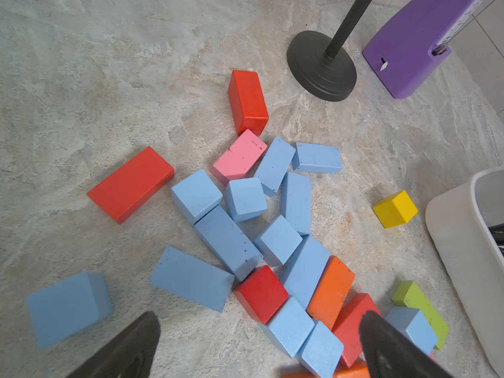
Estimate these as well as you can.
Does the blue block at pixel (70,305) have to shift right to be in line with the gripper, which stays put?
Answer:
Yes.
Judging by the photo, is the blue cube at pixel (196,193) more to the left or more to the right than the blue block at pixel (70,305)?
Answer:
right
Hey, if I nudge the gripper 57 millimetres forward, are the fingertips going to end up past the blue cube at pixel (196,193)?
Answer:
No.
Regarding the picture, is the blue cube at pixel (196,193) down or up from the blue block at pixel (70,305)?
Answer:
up
